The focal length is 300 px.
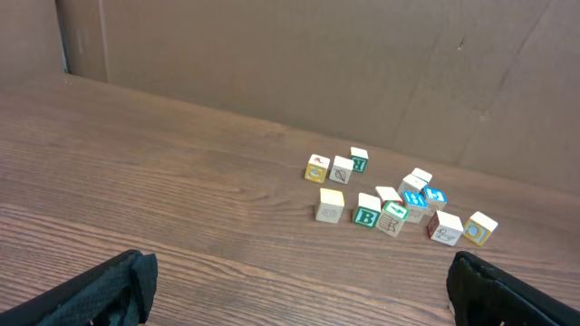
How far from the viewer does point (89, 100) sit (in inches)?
21.31

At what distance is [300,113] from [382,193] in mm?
286

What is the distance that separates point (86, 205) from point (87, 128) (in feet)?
0.634

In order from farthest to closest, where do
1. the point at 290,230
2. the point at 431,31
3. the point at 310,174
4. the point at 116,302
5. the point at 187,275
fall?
1. the point at 431,31
2. the point at 310,174
3. the point at 290,230
4. the point at 187,275
5. the point at 116,302

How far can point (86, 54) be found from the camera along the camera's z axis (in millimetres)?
667

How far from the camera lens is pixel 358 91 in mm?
589

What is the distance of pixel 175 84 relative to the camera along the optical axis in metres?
0.656

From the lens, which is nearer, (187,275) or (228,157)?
(187,275)

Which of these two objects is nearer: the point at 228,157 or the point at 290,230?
the point at 290,230

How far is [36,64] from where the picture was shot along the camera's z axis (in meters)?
0.603

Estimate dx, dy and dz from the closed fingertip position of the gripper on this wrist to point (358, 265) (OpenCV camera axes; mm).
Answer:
(76, 80, 233)

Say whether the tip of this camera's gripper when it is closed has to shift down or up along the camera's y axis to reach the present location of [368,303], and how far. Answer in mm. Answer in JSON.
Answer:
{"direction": "down", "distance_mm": 104}

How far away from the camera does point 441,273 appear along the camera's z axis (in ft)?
0.280

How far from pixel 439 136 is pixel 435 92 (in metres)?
0.093

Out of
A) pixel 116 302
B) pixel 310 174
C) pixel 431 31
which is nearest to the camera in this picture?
pixel 116 302

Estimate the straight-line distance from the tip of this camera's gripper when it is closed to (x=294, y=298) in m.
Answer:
0.204

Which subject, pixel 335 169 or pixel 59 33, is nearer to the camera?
pixel 335 169

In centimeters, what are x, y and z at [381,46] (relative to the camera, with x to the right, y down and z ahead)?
(16.6, -21.8, 54.3)

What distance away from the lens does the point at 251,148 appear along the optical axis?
0.508 m

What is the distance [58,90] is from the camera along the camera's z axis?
1.811 feet

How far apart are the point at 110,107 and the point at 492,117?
0.726 m

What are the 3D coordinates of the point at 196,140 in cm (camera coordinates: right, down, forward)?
(-16.0, -3.9, 49.4)

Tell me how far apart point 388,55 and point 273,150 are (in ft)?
0.919

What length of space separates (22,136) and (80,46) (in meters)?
0.358

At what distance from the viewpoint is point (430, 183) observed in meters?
0.534

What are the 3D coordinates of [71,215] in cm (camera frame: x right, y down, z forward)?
(-23.1, 5.4, 30.6)

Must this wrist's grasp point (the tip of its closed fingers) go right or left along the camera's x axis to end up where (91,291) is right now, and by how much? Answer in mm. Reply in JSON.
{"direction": "left", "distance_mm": 44}
